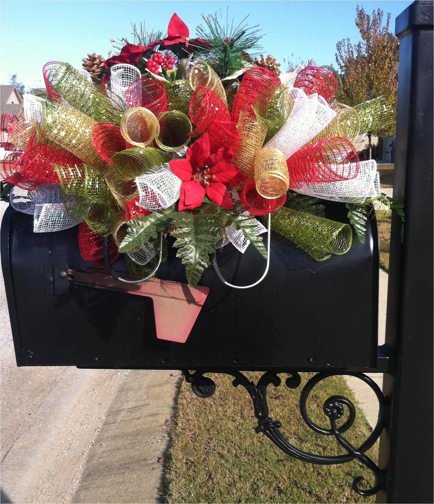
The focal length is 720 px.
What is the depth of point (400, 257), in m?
0.983
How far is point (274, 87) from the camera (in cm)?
93.4
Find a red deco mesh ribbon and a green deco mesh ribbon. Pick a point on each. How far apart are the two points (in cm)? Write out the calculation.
Red deco mesh ribbon: at (323, 162), depth ≈ 92.6 cm
Green deco mesh ribbon: at (83, 93), depth ≈ 95.2 cm
Difference across the image ≈ 32.8 cm
Depth difference = 95.2 - 92.6 = 2.6 cm
Straight-line distance = √(difference across the image² + depth difference²) = √(32.8² + 2.6²) = 32.9 cm
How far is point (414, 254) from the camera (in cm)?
96.8
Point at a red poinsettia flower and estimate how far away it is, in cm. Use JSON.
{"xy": [206, 175], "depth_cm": 93.0}
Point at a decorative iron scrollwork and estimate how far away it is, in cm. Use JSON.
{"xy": [329, 410], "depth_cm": 108.7}
